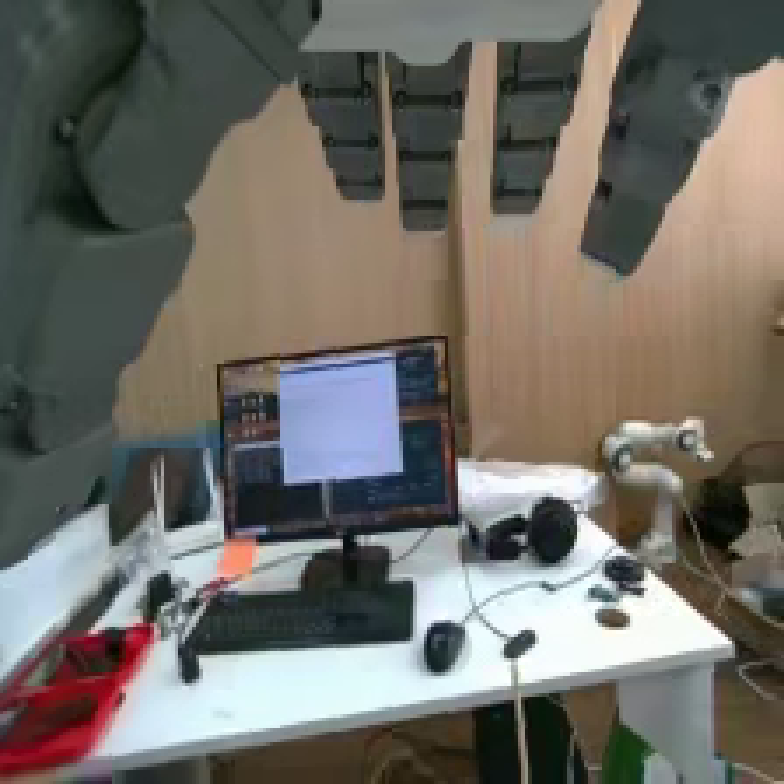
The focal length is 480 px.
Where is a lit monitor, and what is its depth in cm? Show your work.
Position in the image: (344, 428)
Edge pixels: (225, 471), (452, 456)
Span in pixels = sqrt((452 - 225)^2 + (471 - 456)^2) = 227 px
Actual span ≈ 52.6 cm
Depth = focal length * actual span / span in pixels = 480 * 52.6 / 227 = 111.2 cm
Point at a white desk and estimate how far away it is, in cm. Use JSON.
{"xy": [418, 701], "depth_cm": 73.6}
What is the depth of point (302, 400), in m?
1.106
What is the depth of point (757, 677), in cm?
181.0
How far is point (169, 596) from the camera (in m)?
1.061
